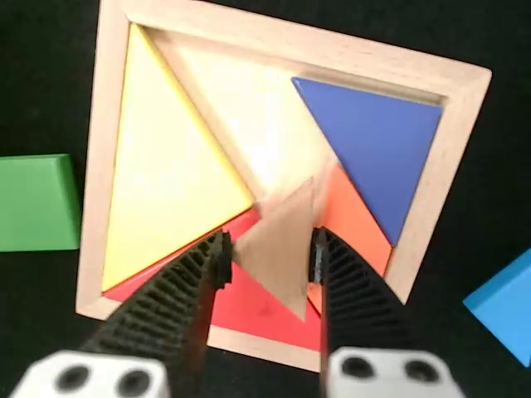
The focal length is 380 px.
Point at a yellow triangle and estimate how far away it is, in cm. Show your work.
Pixel: (177, 188)
Edges: (116, 157), (234, 170)
Size in the image = √((234 − 116)² + (170 − 157)²) = 119 px
Physical size ≈ 4.2 cm
Distance from the camera = focal length × physical size / size in the image = 380 × 4.2 / 119 = 13.4 cm
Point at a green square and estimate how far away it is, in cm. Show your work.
Pixel: (39, 205)
Edges: (40, 155), (40, 249)
Size in the image = 249 − 155 = 94 px
Physical size ≈ 3.7 cm
Distance from the camera = focal length × physical size / size in the image = 380 × 3.7 / 94 = 15.0 cm
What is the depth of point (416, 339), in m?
0.09
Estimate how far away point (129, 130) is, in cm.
13.0
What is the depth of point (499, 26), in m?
0.12
